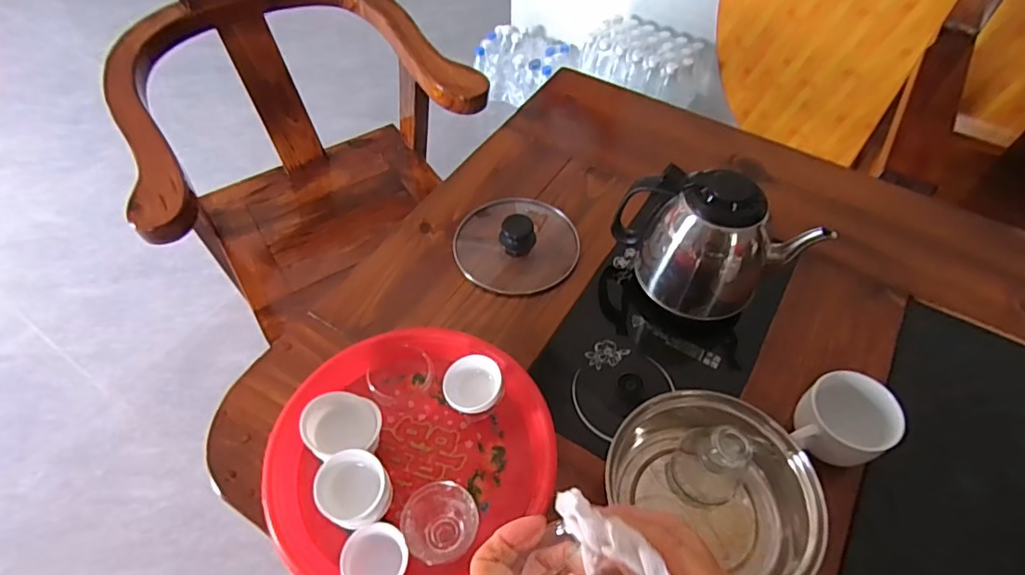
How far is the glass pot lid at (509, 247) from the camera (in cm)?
67.0
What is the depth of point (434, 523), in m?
0.448
